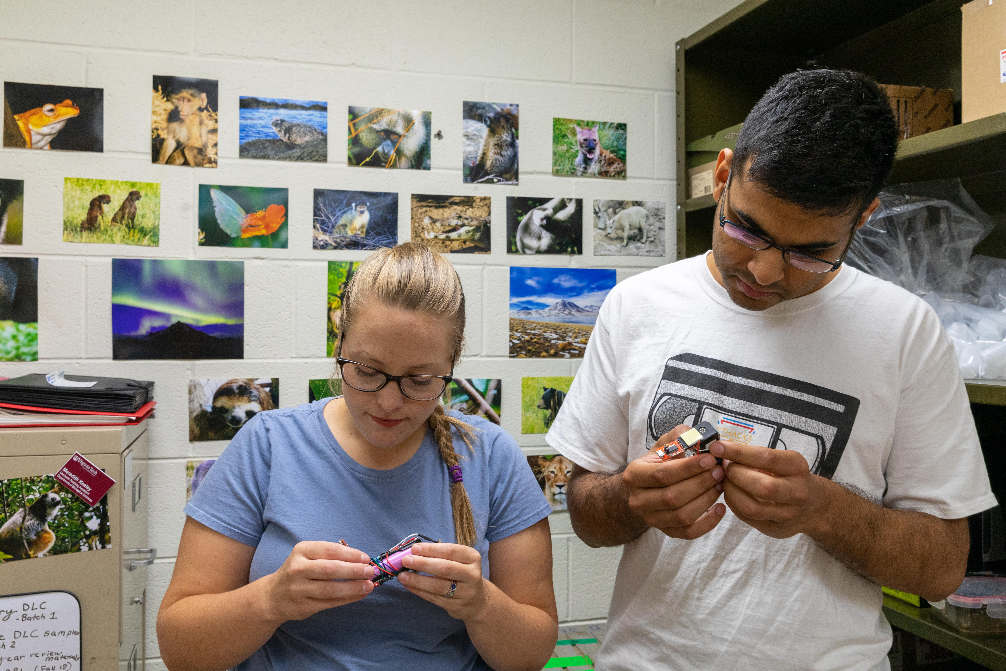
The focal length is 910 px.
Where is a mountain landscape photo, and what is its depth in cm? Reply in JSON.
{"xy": [177, 309], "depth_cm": 163.1}
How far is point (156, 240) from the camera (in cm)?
162.3
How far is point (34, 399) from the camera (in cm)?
139.9
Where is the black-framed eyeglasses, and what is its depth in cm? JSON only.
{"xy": [768, 243], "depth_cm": 102.1}
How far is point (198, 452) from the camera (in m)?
1.649
